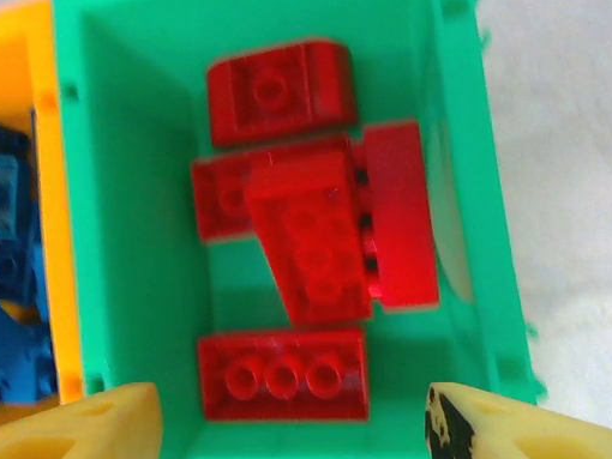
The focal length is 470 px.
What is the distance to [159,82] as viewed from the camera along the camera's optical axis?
17.7 cm

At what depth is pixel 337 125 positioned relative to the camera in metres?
0.183

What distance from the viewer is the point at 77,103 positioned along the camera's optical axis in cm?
14.0

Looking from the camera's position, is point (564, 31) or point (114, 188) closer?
point (114, 188)

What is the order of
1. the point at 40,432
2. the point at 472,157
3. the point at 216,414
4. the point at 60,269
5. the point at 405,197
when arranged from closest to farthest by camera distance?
the point at 40,432
the point at 472,157
the point at 60,269
the point at 405,197
the point at 216,414

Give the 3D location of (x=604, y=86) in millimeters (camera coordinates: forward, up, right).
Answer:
(180, 53, 111)

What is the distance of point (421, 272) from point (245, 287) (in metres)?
0.081

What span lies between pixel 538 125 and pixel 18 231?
8.41 inches

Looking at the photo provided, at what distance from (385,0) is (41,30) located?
110mm

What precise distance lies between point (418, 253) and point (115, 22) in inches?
4.90

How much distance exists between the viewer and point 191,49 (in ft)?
0.560

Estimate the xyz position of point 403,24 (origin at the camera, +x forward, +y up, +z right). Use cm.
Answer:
(17.1, 7.4, 3.5)

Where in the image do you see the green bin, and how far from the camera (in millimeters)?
(87, 181), 137 millimeters

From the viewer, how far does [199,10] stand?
14.9cm

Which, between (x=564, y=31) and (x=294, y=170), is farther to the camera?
(x=564, y=31)

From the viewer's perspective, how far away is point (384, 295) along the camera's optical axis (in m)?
0.162

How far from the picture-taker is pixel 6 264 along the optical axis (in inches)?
8.22

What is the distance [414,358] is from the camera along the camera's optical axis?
7.45 inches
